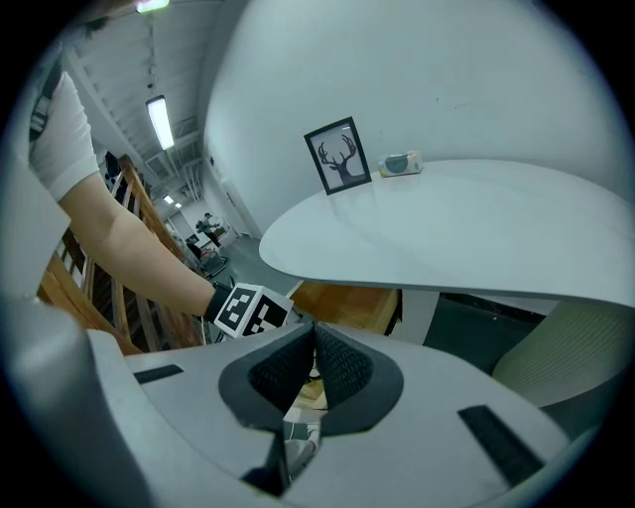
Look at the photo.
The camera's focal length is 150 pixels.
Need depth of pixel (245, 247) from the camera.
112.1 in
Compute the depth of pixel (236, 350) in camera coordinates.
2.5 in
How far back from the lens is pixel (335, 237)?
9.4 in
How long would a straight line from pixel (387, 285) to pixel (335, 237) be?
4.9 in
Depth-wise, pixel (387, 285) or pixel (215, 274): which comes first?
Pixel (387, 285)
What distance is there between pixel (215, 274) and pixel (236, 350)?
111.9 in
